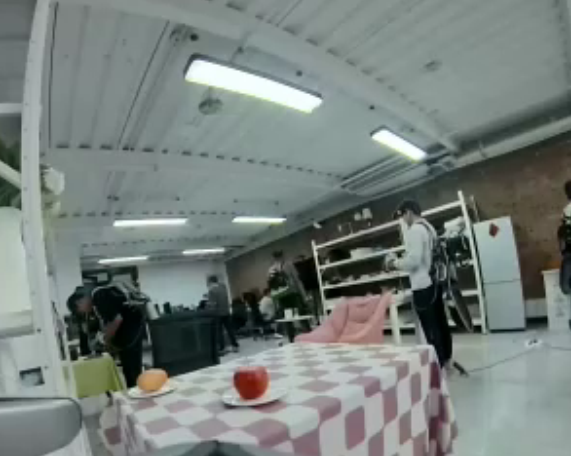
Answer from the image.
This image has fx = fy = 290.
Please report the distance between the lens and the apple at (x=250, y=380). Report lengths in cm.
Roughly 56 cm
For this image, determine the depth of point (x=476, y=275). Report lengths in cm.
Roughly 412 cm
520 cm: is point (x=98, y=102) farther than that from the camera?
No
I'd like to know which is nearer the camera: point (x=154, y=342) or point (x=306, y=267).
Point (x=154, y=342)
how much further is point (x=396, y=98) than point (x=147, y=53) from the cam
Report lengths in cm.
Roughly 129 cm
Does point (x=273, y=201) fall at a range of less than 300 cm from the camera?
No
